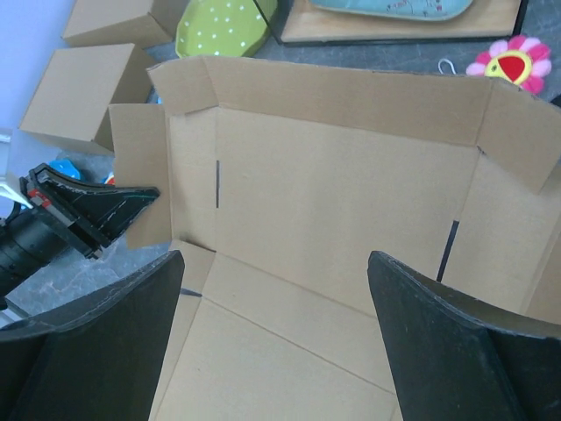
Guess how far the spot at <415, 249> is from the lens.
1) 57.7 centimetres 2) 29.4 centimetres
2

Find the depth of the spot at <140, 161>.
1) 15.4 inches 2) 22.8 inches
1

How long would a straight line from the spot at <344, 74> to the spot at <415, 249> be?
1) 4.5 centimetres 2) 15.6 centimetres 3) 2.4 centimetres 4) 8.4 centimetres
2

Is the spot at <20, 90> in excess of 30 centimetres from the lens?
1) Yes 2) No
1

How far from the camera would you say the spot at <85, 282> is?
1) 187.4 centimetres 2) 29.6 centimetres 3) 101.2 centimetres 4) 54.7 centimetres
4

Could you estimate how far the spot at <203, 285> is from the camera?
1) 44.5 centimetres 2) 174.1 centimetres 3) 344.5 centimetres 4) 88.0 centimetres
1

